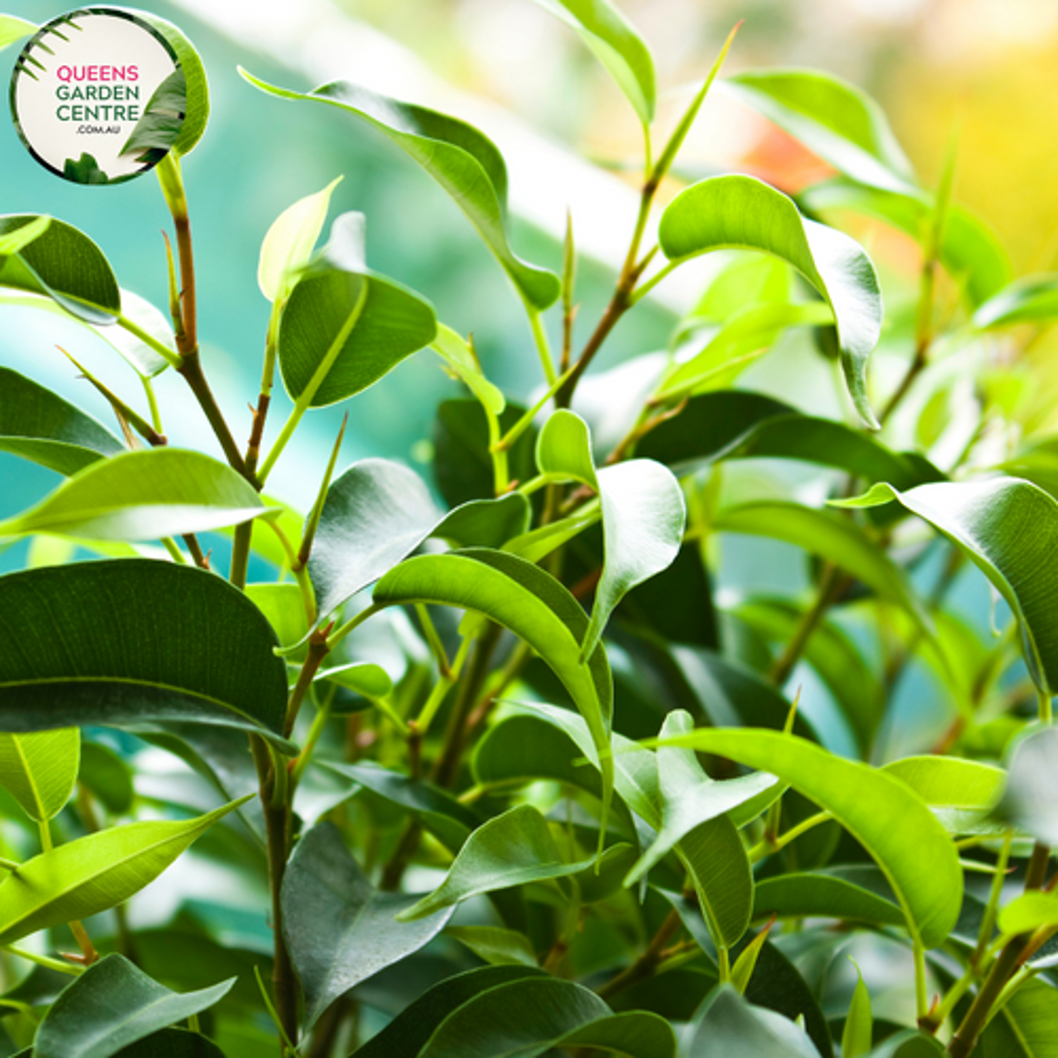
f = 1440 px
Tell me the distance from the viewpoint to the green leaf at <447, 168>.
approx. 25.3 cm
